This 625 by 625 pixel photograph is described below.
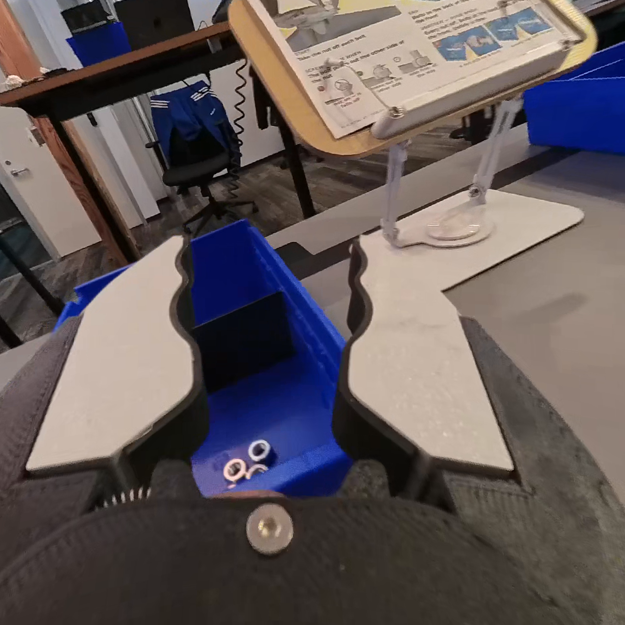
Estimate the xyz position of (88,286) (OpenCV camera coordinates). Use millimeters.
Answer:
(-252, -32, 393)

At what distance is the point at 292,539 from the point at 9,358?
645 millimetres

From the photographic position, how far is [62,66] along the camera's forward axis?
2812 millimetres

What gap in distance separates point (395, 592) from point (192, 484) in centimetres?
3.0

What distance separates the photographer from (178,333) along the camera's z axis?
0.08 m

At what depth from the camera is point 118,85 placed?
1285mm

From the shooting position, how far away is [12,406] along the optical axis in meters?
0.07

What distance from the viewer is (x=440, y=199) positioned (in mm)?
565

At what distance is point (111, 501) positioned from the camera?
0.208 feet

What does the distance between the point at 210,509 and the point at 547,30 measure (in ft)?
1.69

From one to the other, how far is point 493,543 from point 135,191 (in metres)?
4.11

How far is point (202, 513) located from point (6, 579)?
0.02 meters

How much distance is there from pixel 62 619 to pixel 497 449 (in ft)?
0.21

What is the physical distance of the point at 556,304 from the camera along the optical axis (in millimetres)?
343

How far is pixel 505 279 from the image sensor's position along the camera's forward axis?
38.7 centimetres

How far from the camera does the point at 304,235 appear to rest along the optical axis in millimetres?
593

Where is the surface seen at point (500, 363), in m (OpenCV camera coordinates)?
(0.038, 0.010, 0.084)

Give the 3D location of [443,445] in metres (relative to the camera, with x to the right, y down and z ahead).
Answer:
(0.021, 0.021, 0.069)
